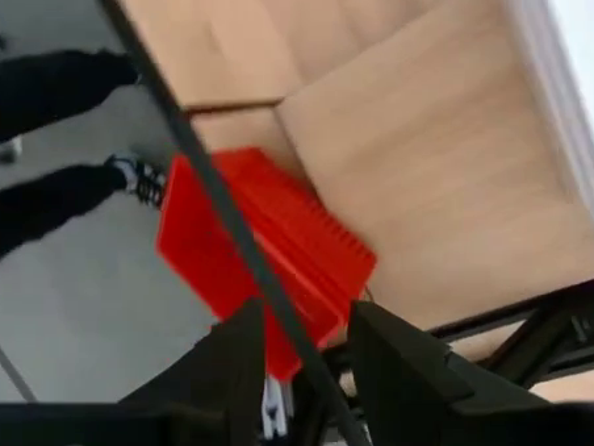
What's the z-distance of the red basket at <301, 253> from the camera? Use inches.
10.2 inches
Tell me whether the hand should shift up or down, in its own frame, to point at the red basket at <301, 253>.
down
